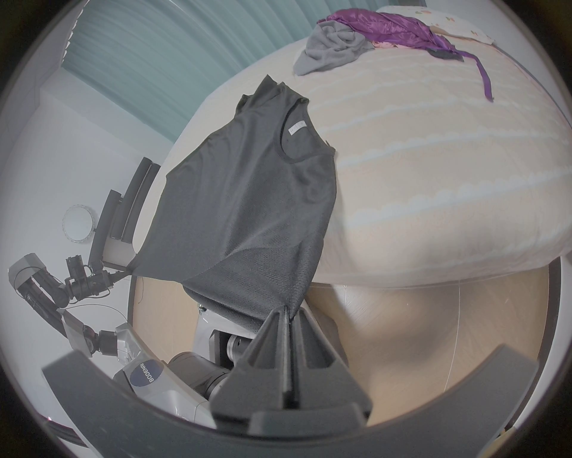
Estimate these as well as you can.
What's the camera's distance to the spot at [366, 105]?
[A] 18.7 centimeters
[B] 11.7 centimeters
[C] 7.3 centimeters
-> [A] 18.7 centimeters
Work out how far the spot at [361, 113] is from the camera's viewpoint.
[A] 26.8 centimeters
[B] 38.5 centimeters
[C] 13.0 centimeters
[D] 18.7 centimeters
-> [D] 18.7 centimeters
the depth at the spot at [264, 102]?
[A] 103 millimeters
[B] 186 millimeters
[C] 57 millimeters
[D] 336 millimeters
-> [D] 336 millimeters
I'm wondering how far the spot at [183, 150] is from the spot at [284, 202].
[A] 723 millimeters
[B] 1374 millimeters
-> [A] 723 millimeters
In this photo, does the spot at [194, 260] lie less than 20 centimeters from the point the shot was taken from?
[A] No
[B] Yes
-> [A] No
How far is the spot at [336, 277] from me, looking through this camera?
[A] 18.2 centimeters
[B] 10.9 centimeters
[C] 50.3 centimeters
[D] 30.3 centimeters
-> [A] 18.2 centimeters
